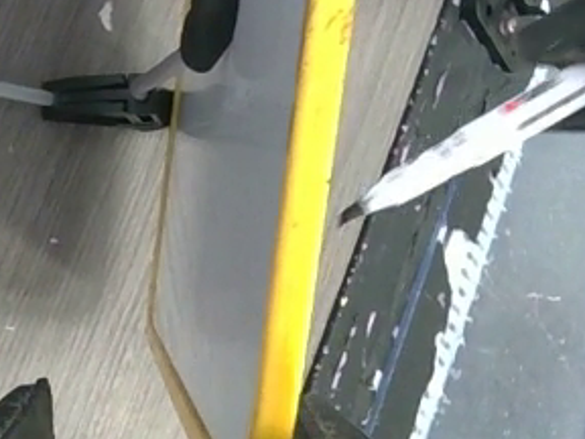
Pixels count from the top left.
By how much does the camera's distance to the point at 498,407 exceed its distance to the point at 137,212 in inches? Answer in JSON. Answer: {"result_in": 10.7}
What distance separates the point at 137,212 from the point at 151,72 in inches? Answer in JSON. Answer: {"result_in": 2.1}
I need to know: is the point at 151,72 over 20 inches from the camera? Answer in JSON. Answer: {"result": false}
please estimate depth for the point at 232,360
Give it in inches. Answer in JSON. Answer: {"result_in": 5.8}
I need to know: is the point at 49,66 nearer the camera than the point at 256,43 is? Answer in JSON. Answer: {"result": false}
